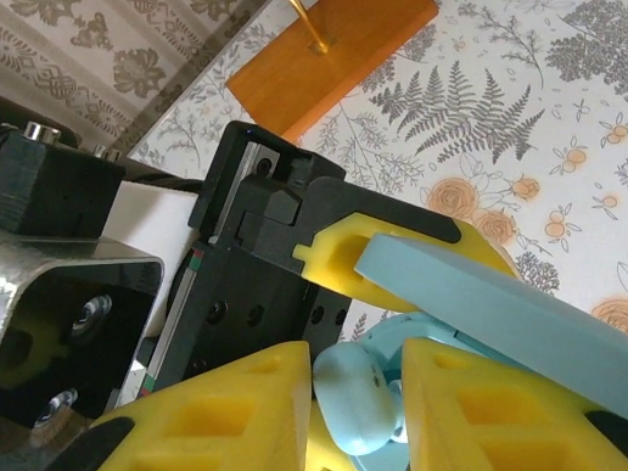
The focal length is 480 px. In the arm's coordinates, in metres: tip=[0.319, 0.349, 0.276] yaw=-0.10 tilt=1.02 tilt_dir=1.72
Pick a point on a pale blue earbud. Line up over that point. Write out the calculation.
Pale blue earbud: at (349, 403)
Where the gripper would land: (367, 368)
Gap right in the image ≈ -0.003 m
Gap up in the image ≈ -0.006 m
Image right, in the arm's axes = (cos(yaw), sin(yaw)) = (cos(-0.10), sin(-0.10)) = (0.995, -0.100)
Image up, in the arm's axes = (-sin(yaw), cos(yaw)) = (0.100, 0.995)
Move = gap right × image right + gap up × image up = -0.003 × (0.995, -0.100) + (-0.006) × (0.100, 0.995) = (-0.004, -0.006) m
Goal = tip + move = (0.319, 0.349) + (-0.004, -0.006) = (0.315, 0.343) m
Distance to move = √((-0.004)² + (-0.006)²) = 0.007 m
Already lined up (within 0.02 m)? 0.007 < 0.02, so yes
